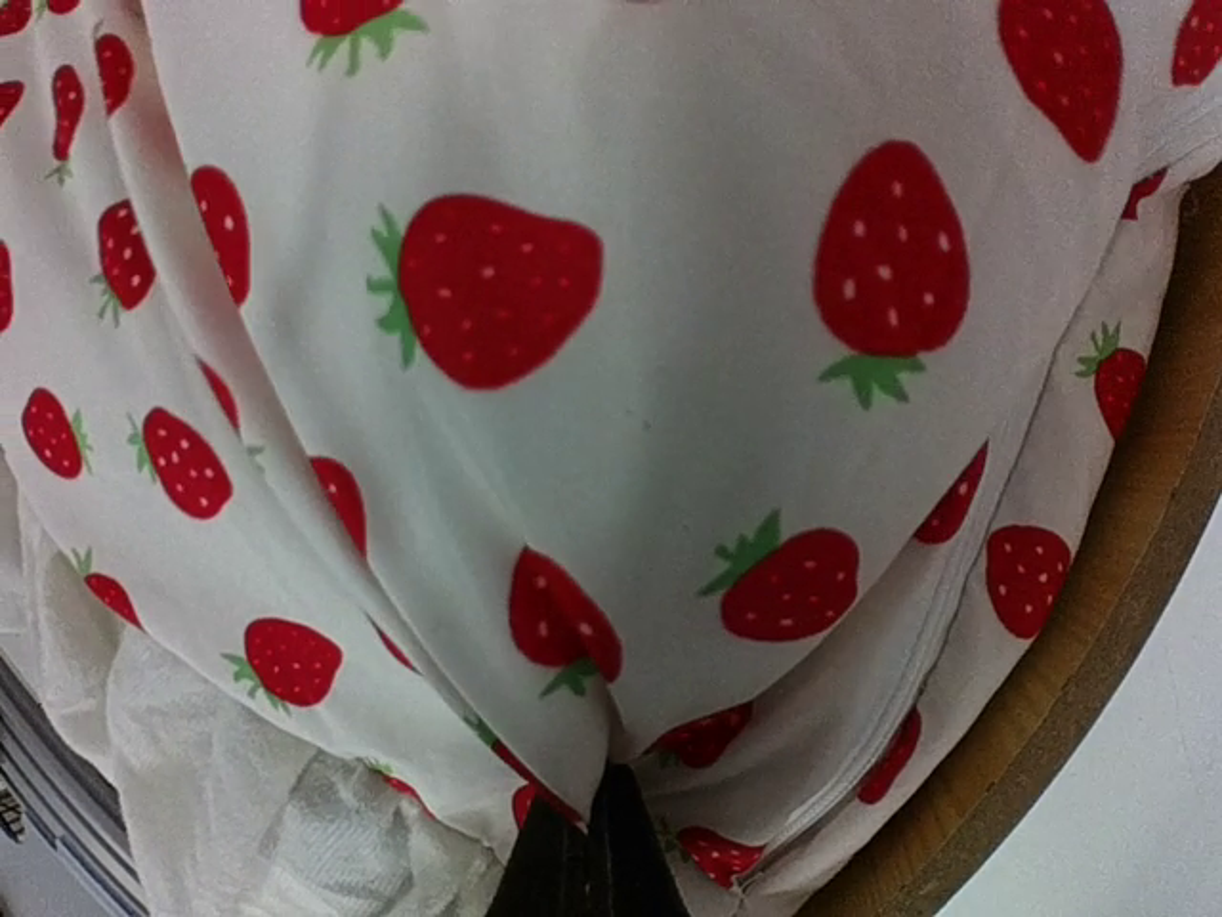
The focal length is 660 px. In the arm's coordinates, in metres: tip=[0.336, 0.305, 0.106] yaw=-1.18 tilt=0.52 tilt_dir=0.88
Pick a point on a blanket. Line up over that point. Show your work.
Blanket: pixel (669, 383)
Spot straight below the gripper: (593, 794)
Offset right in the image ≈ 0.013 m
Offset up in the image ≈ 0.062 m
Image right, in the arm's axes = (cos(yaw), sin(yaw)) = (cos(-1.18), sin(-1.18)) = (0.381, -0.925)
Image up, in the arm's axes = (-sin(yaw), cos(yaw)) = (0.925, 0.381)
Move = offset right × image right + offset up × image up = 0.013 × (0.381, -0.925) + 0.062 × (0.925, 0.381) = (0.062, 0.012) m
New position = tip + move = (0.336, 0.305) + (0.062, 0.012) = (0.398, 0.317) m
Length of the move = √(0.062² + 0.012²) = 0.063 m
Lined up before the move (within 0.02 m)? 0.063 ≥ 0.02, so no
